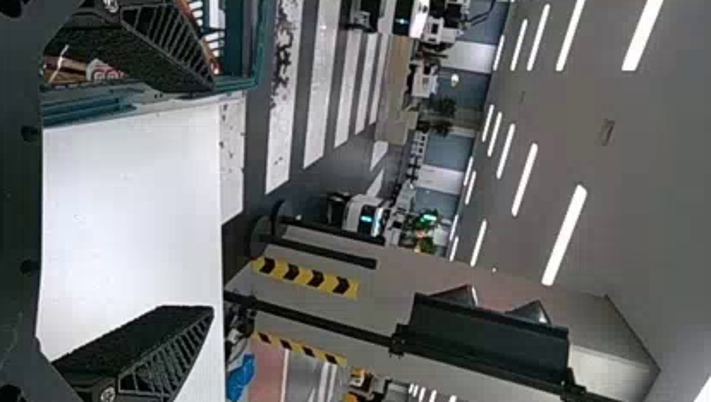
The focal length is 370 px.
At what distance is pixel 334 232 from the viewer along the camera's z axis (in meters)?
2.98

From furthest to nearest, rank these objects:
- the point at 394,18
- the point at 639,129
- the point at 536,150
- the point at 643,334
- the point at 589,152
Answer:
the point at 536,150
the point at 589,152
the point at 394,18
the point at 639,129
the point at 643,334

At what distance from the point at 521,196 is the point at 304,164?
4.26 meters

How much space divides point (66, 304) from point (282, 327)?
2599mm

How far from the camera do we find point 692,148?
93.80 inches

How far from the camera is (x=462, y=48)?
14.03m

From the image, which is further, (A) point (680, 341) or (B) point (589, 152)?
(B) point (589, 152)

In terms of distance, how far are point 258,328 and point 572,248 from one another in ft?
10.38

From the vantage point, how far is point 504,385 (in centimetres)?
254.6

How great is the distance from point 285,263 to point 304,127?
1.18 meters

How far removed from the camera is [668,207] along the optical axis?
2483mm

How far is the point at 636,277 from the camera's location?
2675 mm

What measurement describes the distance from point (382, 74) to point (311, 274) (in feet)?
14.28

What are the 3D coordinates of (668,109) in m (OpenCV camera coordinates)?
(2.295, -0.675, 2.710)

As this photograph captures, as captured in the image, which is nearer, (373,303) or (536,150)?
(373,303)

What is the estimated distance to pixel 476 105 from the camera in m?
14.30

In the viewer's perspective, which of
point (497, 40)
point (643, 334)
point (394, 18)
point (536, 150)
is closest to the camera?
point (643, 334)

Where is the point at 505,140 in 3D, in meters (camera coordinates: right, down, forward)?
(3.473, -1.414, 8.608)

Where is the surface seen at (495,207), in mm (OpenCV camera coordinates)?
(3035, 130, 8092)

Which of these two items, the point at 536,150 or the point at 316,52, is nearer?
the point at 316,52

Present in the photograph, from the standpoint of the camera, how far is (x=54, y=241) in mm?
392

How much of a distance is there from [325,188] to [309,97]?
53.63 inches

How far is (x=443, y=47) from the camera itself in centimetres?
975.7
